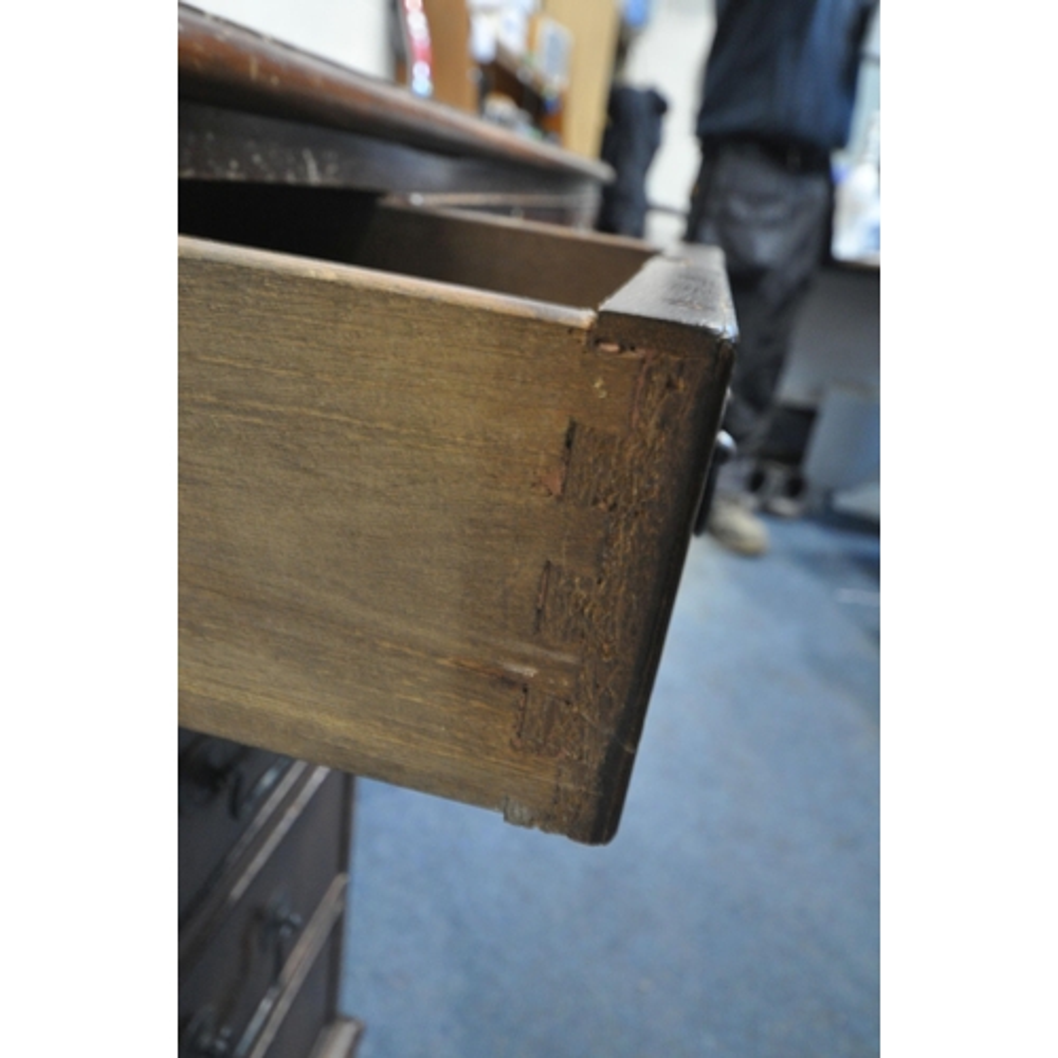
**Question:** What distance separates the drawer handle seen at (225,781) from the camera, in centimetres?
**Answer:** 69.3 cm

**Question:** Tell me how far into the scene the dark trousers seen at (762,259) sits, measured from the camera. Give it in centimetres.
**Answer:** 231.6 cm

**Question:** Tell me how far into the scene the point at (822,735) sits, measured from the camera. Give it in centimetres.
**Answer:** 192.0 cm

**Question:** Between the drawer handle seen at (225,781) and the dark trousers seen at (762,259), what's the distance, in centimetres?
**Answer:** 194.5 cm

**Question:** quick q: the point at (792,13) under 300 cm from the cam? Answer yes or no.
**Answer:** yes

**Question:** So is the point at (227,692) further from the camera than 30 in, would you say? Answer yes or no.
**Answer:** no

